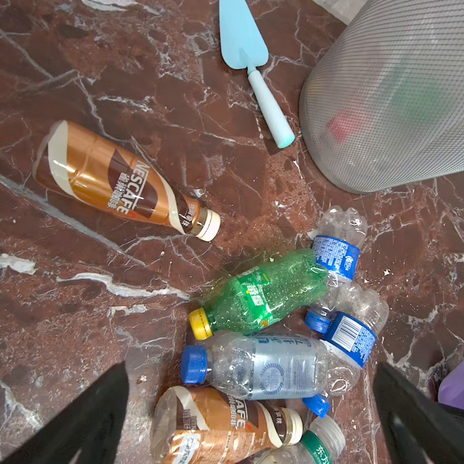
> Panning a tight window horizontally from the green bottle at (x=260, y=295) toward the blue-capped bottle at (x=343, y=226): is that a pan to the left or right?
right
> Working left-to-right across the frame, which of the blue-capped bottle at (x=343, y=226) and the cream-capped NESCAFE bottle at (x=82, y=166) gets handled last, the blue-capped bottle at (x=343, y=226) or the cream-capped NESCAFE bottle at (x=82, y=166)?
the blue-capped bottle
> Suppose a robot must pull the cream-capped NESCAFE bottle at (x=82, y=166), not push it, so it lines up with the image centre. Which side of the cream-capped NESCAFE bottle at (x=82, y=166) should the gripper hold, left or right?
right
